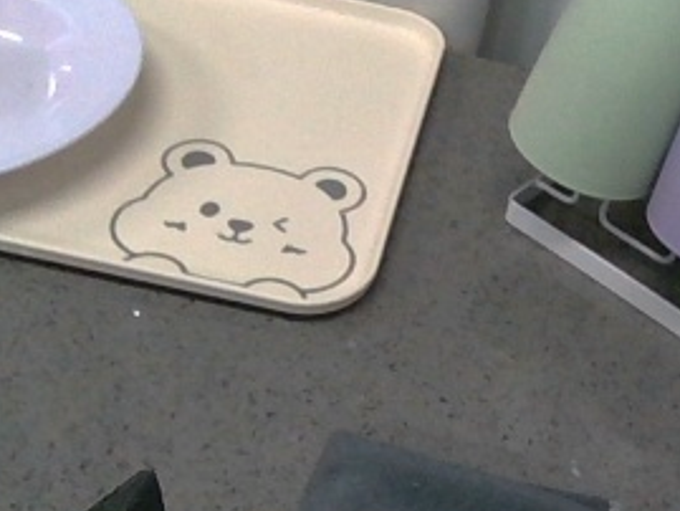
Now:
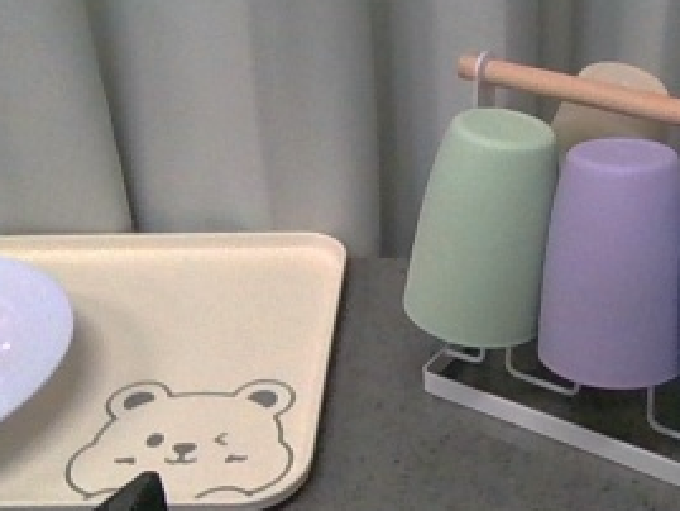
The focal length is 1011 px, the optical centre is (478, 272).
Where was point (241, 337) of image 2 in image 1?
[316, 114]
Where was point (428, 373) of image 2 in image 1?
[513, 202]
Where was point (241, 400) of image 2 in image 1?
[308, 186]
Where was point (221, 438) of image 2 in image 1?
[280, 224]
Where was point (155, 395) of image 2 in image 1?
[216, 159]
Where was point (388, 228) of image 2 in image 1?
[491, 25]
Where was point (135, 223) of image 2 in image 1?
out of view
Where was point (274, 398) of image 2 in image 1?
[343, 191]
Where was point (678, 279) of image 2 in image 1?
out of view
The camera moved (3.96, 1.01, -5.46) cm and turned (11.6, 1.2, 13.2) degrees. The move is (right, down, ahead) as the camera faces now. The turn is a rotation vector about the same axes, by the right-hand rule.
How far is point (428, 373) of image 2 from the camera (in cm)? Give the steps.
Same point in image 1: (513, 202)
Lens distortion: small
Corrected for the turn = (513, 202) rotated by (-11.6, -1.2, -13.2) degrees = (499, 402)
Parallax in x = 499 - 428 = 71 px
Pixels from centre = 499 - 478 = 21 px
Depth = (focal length * move right - pixels from centre * move ahead) / parallax = (1011 * 3.96 - 21 * (-5.46)) / 71 = (4003.56 - (-114.66)) / 71 = 4118.22 / 71 = 58.0 cm
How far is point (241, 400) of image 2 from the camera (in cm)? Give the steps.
Same point in image 1: (308, 186)
Lens distortion: small
Corrected for the turn = (308, 186) rotated by (-11.6, -1.2, -13.2) degrees = (293, 434)
Parallax in x = 293 - 241 = 52 px
Pixels from centre = 293 - 478 = -185 px
Depth = (focal length * move right - pixels from centre * move ahead) / parallax = (1011 * 3.96 - (-185) * (-5.46)) / 52 = (4003.56 - 1010.1) / 52 = 2993.46 / 52 = 57.6 cm
